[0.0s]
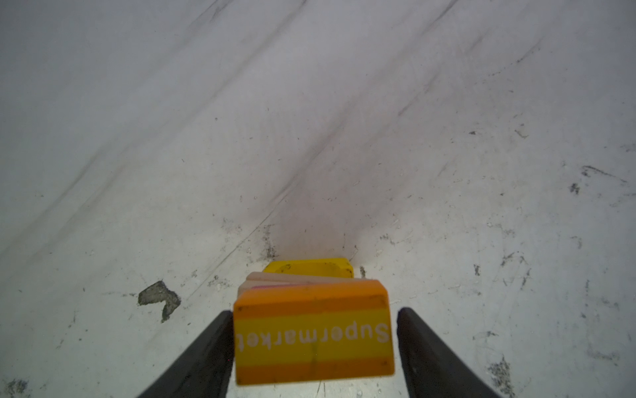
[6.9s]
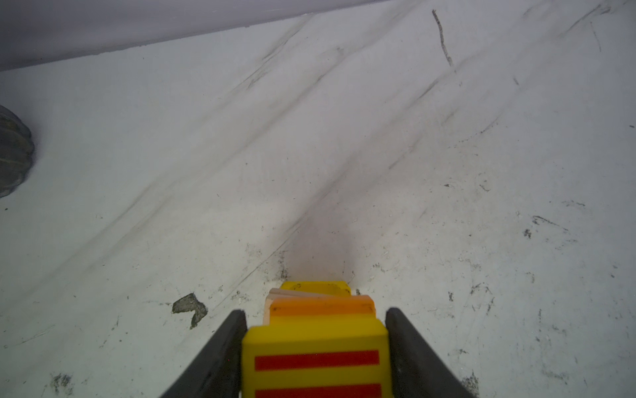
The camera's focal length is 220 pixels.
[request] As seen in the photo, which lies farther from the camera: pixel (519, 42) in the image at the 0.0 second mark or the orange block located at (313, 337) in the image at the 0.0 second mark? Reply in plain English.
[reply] Between pixel (519, 42) in the image at the 0.0 second mark and the orange block located at (313, 337) in the image at the 0.0 second mark, the one lying at greater depth is pixel (519, 42) in the image at the 0.0 second mark.
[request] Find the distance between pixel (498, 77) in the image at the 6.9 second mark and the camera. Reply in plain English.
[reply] The distance between the lens and pixel (498, 77) in the image at the 6.9 second mark is 24.4 cm.
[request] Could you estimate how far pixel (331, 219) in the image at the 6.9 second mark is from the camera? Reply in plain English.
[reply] The distance from the camera to pixel (331, 219) in the image at the 6.9 second mark is 21.8 cm.
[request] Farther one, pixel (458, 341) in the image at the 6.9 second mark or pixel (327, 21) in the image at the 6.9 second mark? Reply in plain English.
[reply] Between pixel (458, 341) in the image at the 6.9 second mark and pixel (327, 21) in the image at the 6.9 second mark, the one lying at greater depth is pixel (327, 21) in the image at the 6.9 second mark.
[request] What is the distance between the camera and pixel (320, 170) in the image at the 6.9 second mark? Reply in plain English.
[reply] The camera's distance to pixel (320, 170) in the image at the 6.9 second mark comes out to 22.7 cm.
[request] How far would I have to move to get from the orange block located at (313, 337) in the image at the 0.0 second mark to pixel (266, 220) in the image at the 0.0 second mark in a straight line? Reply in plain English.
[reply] In the real scene, the orange block located at (313, 337) in the image at the 0.0 second mark and pixel (266, 220) in the image at the 0.0 second mark are separated by 10.2 cm, point to point.
